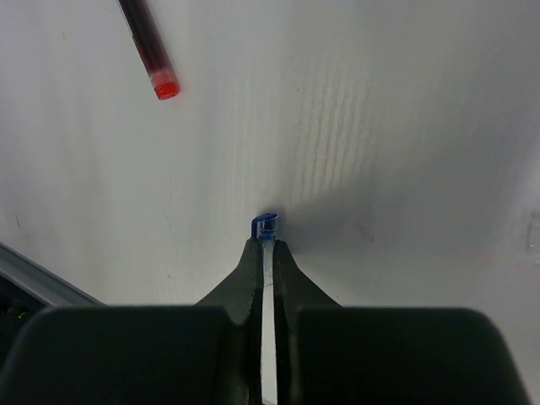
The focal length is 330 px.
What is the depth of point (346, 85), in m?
0.113
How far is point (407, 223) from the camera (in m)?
0.119
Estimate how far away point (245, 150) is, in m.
0.143
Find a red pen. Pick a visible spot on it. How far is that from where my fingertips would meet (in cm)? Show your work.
Where the fingertips would meet: at (269, 249), depth ≈ 14.9 cm
Red pen: at (147, 40), depth ≈ 14.2 cm
Ahead = object depth − fingertip depth = 14.2 − 14.9 = -0.7 cm
Right of the fingertips ≈ -5.3 cm
Down from the fingertips ≈ -9.2 cm
Straight-line distance = √(ahead² + right² + down²) = √((-0.7)² + (-5.3)² + (-9.2)²) = 10.6 cm
